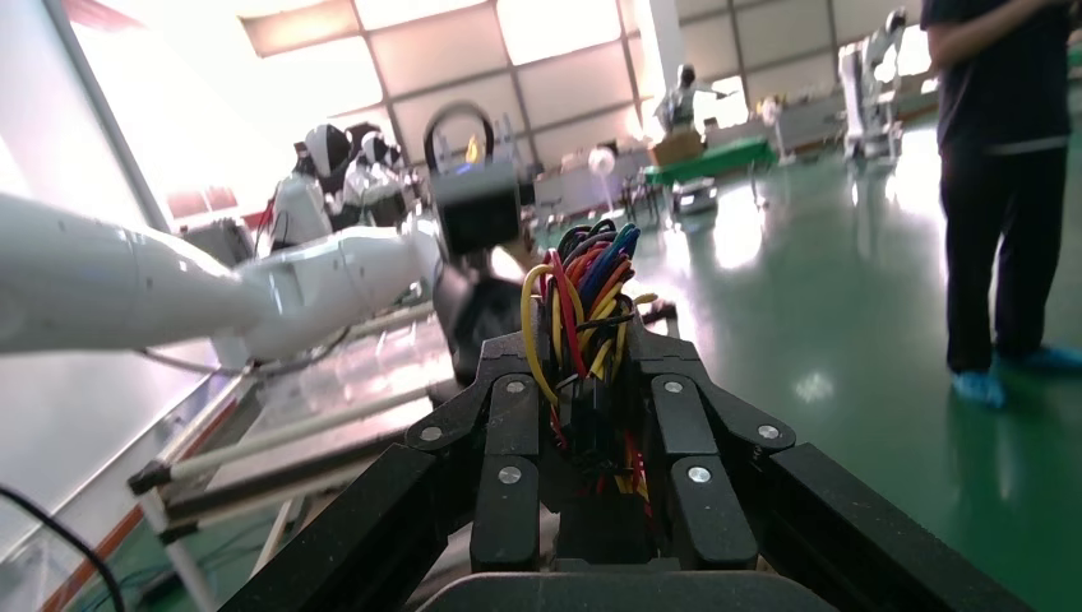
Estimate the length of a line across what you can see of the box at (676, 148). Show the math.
True span ≈ 54.9 cm
Edges: (650, 156), (701, 141)
Apparent span = √((701 − 650)² + (156 − 141)²) = 53 px
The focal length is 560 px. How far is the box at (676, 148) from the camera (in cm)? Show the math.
Distance = focal length × true span / apparent span = 560 × 54.9 / 53 = 580.1 cm
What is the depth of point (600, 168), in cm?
662.7
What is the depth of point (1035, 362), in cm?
198.1
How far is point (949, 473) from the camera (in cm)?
164.9
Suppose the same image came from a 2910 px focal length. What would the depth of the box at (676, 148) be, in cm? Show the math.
Distance = focal length × true span / apparent span = 2910 × 54.9 / 53 = 3014.3 cm
